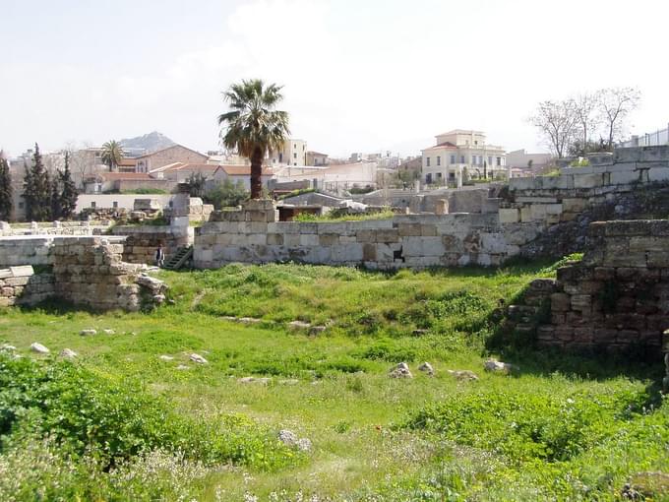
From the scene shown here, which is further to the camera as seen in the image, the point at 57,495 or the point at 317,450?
the point at 317,450

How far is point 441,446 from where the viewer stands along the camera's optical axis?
6480 millimetres

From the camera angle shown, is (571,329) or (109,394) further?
(571,329)

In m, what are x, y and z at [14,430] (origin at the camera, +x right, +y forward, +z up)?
(-2.79, 5.81, -1.56)

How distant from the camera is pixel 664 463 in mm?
4723

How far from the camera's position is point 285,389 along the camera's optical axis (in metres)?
9.60

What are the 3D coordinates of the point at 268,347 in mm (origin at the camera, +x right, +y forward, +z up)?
(-1233, 12398, -1799)

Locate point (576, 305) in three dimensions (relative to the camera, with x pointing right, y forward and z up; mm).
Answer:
(3955, 10938, -894)

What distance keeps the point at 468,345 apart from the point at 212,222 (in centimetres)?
1126

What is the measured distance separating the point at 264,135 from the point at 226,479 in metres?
22.1

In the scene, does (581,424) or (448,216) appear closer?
(581,424)

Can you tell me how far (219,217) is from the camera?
2056 cm

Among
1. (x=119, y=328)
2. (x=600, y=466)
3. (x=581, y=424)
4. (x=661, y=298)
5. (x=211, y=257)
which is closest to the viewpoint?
(x=600, y=466)

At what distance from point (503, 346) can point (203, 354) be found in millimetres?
5250

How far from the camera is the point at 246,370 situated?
10.9 m

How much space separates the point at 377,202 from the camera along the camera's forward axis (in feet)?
134

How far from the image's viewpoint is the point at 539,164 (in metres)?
75.6

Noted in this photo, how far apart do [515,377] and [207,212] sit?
56.8 feet

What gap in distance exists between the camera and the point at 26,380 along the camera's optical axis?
22.3 ft

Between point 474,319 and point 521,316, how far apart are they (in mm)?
937

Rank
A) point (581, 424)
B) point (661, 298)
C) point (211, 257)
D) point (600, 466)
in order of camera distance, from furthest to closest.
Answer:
point (211, 257)
point (661, 298)
point (581, 424)
point (600, 466)

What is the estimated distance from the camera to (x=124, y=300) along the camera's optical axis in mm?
16969

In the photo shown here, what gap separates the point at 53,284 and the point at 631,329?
1450cm
